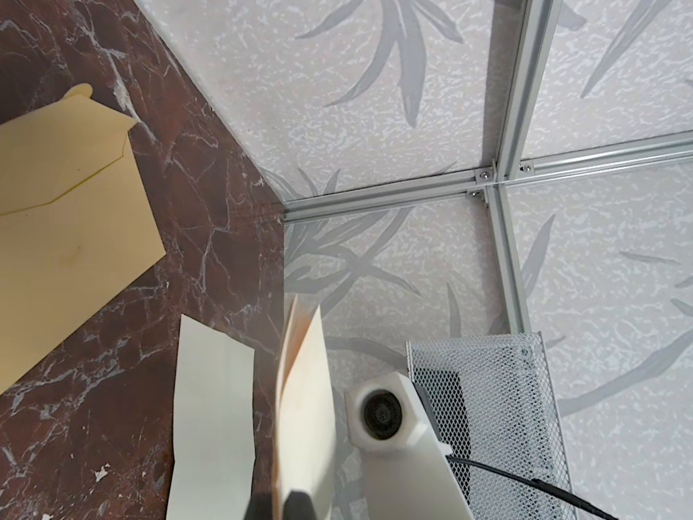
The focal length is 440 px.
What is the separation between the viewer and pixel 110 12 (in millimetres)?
367

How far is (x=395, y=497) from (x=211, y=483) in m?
0.310

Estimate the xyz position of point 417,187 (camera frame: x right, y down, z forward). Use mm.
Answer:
(122, -123, 834)

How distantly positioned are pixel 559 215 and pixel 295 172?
447 millimetres

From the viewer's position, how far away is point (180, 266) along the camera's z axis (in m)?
0.437

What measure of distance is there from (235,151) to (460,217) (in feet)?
1.385

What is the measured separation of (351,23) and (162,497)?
506mm

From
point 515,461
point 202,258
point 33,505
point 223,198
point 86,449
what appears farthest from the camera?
point 515,461

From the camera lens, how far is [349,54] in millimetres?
563

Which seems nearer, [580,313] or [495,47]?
[495,47]

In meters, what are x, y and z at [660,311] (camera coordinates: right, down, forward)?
(0.452, 0.071, 0.727)

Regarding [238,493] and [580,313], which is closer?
[238,493]

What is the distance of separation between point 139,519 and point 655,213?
0.818 meters

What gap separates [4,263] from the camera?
0.241 meters

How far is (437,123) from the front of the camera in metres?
0.704

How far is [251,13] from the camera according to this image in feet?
1.601

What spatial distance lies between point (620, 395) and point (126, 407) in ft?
2.224

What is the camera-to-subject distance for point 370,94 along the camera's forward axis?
0.633 meters

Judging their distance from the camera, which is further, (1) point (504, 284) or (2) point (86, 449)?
(1) point (504, 284)

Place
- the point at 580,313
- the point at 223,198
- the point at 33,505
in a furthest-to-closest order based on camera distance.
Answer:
1. the point at 580,313
2. the point at 223,198
3. the point at 33,505

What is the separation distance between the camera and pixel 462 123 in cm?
71.0

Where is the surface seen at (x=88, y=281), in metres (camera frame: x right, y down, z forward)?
(-0.194, 0.015, 0.306)

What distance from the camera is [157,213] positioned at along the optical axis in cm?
40.6
